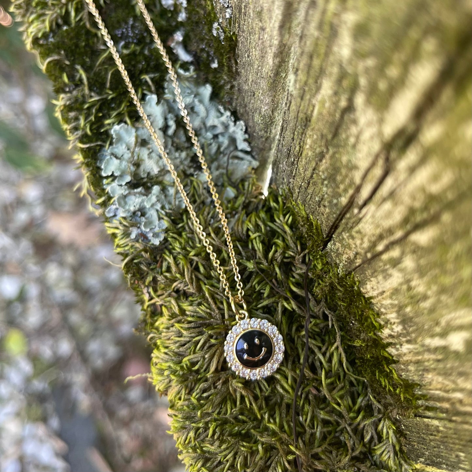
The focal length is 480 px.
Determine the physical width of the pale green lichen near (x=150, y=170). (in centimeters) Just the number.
2.9
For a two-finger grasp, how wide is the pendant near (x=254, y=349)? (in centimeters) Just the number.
1.0
